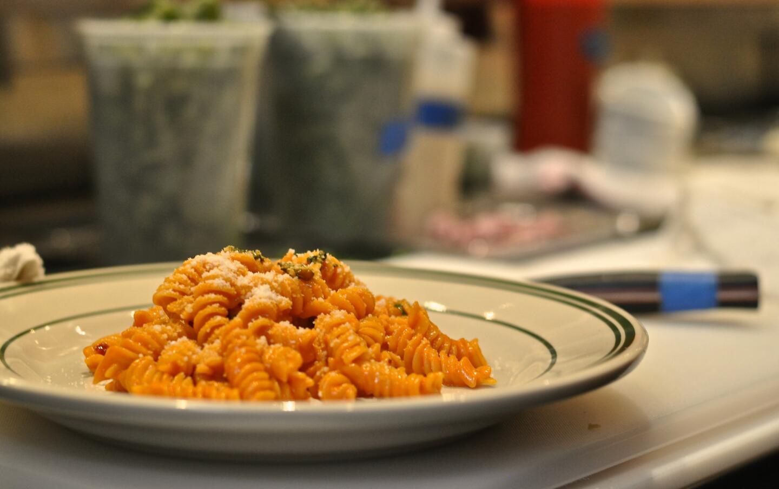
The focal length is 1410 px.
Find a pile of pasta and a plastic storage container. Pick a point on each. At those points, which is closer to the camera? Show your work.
Pile of pasta: at (281, 337), depth ~ 47.5 cm
Plastic storage container: at (334, 129), depth ~ 82.7 cm
Depths: 47.5 < 82.7
Closer to the camera: pile of pasta
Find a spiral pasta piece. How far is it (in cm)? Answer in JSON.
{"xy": [169, 383], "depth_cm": 46.3}
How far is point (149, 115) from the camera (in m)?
0.711
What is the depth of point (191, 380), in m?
0.466
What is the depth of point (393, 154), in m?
0.857
